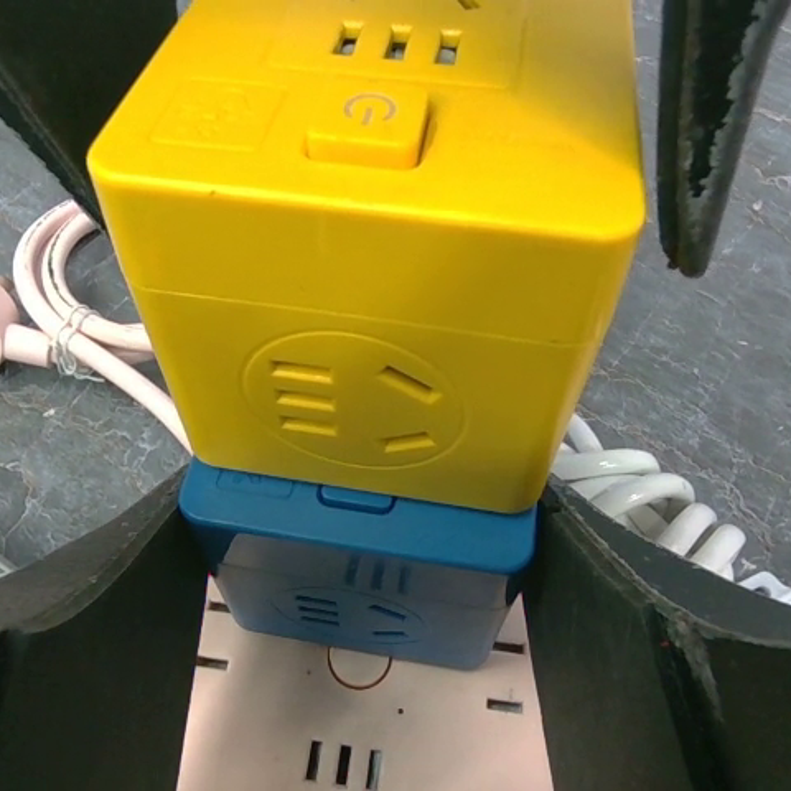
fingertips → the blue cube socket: 3.1 cm
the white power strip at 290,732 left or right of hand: Left
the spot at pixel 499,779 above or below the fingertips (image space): Below
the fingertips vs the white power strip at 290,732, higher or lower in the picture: Higher
